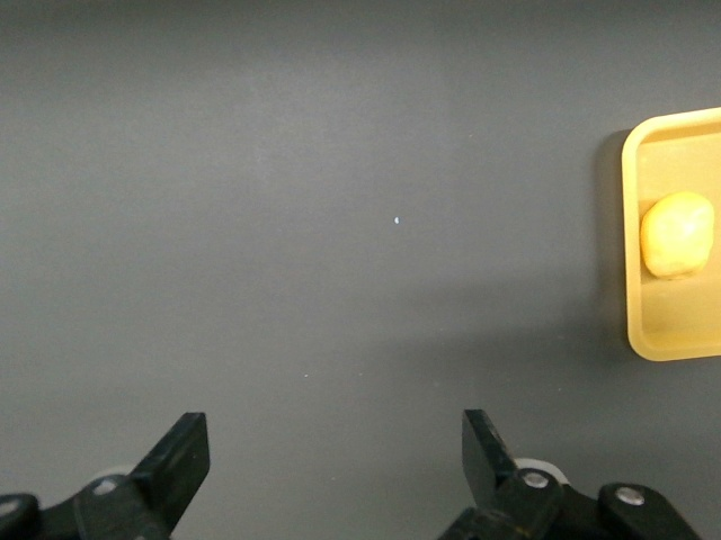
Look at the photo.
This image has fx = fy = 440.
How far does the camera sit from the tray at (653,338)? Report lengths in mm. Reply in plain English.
The depth of the tray at (653,338) is 496 millimetres.
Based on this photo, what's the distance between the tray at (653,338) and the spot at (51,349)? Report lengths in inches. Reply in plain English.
Straight-line distance, the tray at (653,338) to the spot at (51,349): 28.8 inches.
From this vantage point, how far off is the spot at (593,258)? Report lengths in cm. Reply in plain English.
The distance between the lens and the spot at (593,258) is 49.4 centimetres.
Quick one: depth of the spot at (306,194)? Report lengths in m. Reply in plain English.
The distance between the lens and the spot at (306,194) is 0.496 metres.
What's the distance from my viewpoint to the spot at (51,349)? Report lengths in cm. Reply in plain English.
The estimated depth of the spot at (51,349) from the camera is 54.8 centimetres.
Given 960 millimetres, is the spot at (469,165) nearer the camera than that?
Yes.
